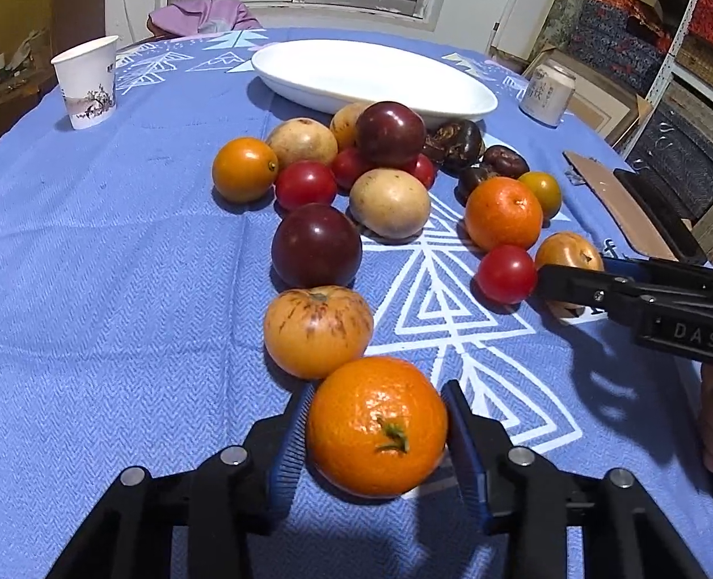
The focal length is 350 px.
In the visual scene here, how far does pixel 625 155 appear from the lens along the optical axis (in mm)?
979

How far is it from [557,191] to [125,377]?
0.279 metres

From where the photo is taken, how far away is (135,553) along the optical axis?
0.134 feet

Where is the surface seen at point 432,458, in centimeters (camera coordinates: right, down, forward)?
(2.2, 4.9, 9.1)

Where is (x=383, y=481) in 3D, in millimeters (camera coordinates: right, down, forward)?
(7, 54, 87)

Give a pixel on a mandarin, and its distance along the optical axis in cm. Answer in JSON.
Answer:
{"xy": [376, 427], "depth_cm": 8.8}

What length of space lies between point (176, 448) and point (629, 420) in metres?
0.207

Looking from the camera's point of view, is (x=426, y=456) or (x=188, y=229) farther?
(x=188, y=229)

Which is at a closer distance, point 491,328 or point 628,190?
point 491,328

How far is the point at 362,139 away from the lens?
0.599 ft

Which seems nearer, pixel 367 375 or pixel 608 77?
pixel 367 375

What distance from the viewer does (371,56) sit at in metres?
0.389

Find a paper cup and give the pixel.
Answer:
(85, 81)

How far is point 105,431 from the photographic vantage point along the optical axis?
0.323ft

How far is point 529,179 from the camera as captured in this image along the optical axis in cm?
21.8

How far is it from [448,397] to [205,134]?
0.838 feet

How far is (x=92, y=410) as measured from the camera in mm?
102

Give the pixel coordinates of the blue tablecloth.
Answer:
(70,283)

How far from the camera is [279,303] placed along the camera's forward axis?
0.117 meters

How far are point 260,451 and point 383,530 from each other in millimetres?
56
